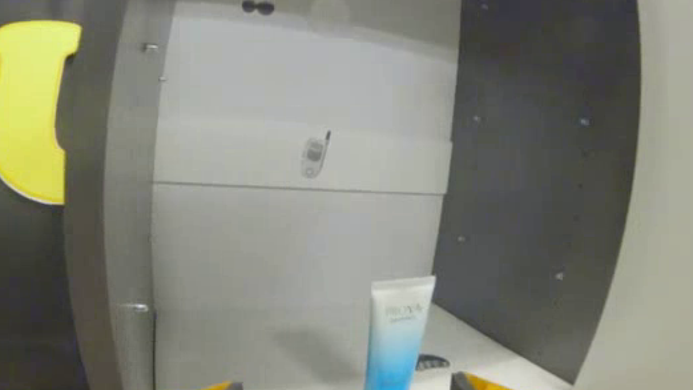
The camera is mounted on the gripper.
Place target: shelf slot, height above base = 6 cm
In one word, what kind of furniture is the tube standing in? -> Cabinet
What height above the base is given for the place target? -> 6 cm
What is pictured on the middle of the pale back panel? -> It has a small grey picture of an old mobile phone with an antenna.
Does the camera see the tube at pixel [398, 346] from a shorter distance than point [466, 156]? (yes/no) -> Yes.
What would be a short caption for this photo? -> Tube standing inside a cabinet
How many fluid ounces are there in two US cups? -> Two US cups hold 16 US fluid ounces.
